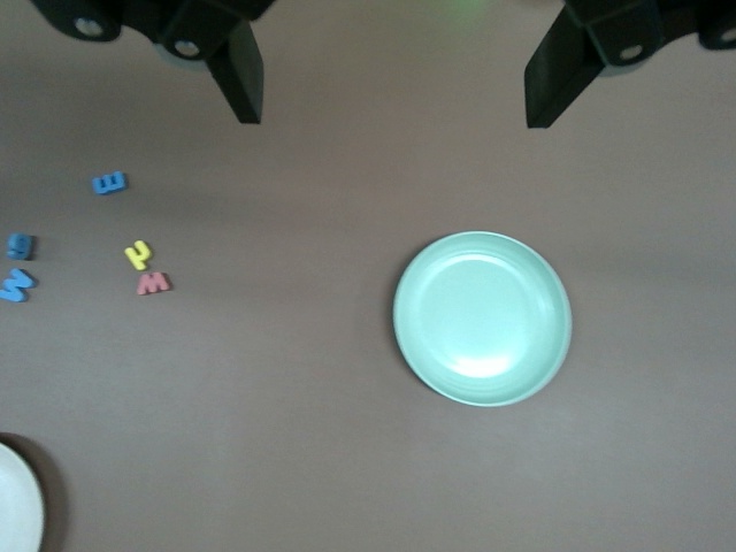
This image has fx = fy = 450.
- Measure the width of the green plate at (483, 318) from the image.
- 203 mm
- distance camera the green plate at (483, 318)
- About 527 mm from the camera.
